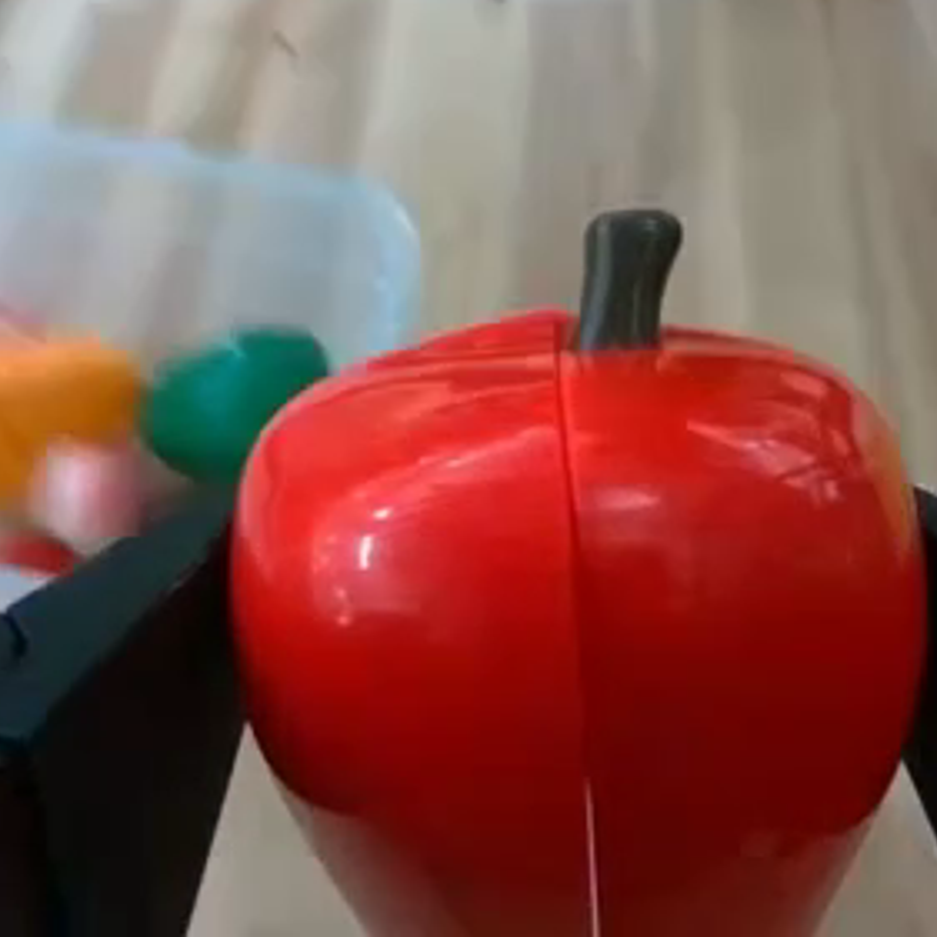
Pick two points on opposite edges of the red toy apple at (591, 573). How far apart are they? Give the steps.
Actual size ≈ 5.0 cm
Edge pixels: (235, 573), (921, 573)
Apparent size = 921 − 235 = 686 px
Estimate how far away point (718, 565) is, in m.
0.07
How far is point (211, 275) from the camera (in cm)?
36.1
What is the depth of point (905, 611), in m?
0.08
